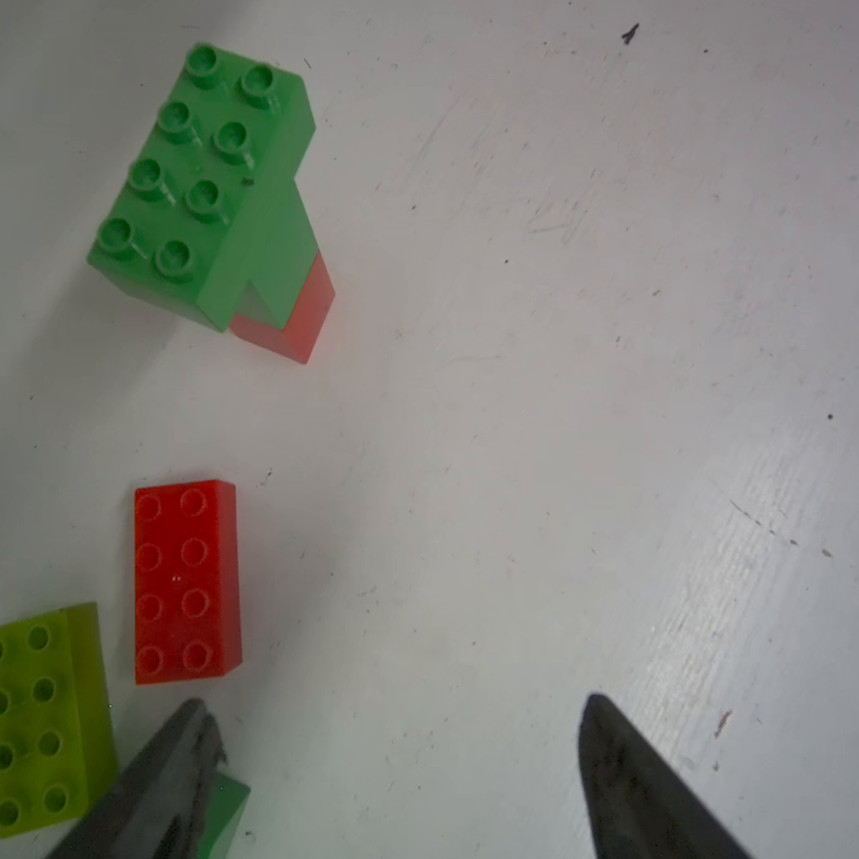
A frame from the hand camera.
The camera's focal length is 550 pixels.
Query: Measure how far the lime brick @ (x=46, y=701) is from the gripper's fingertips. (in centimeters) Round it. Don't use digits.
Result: Sixteen centimetres.
